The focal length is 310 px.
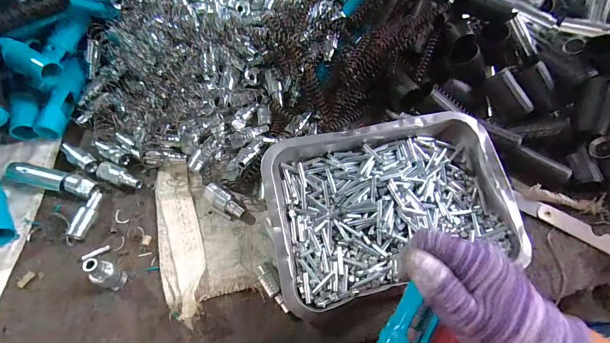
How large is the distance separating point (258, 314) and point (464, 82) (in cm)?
36.7

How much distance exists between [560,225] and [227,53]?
0.45 m

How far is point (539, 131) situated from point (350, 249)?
10.44 inches

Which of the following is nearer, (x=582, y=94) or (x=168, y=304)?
(x=168, y=304)

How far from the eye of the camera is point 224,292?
0.31 metres

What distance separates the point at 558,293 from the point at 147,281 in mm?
432

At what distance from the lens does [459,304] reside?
0.20 m

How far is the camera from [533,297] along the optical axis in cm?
20.8

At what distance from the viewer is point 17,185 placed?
0.36m

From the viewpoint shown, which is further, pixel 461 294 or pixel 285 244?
pixel 285 244

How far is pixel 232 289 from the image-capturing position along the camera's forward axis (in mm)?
315

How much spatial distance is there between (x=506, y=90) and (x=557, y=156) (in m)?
0.10

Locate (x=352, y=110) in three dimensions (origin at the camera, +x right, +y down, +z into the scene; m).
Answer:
(0.061, -0.079, 0.401)

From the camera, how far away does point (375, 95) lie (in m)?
0.44

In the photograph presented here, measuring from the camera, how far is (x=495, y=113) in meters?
0.41

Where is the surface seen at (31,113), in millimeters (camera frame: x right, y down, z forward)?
(-346, -73, 396)

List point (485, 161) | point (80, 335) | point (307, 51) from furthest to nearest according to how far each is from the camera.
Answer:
point (307, 51)
point (485, 161)
point (80, 335)

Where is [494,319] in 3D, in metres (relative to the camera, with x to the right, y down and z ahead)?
(0.115, 0.090, 0.190)

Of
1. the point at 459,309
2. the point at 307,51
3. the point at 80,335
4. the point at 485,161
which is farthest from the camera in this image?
the point at 307,51

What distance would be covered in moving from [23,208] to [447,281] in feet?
1.44

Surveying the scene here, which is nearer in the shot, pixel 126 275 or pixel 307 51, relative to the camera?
pixel 126 275

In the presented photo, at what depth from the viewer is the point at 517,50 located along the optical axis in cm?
40.7

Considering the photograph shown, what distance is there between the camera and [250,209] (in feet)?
1.18
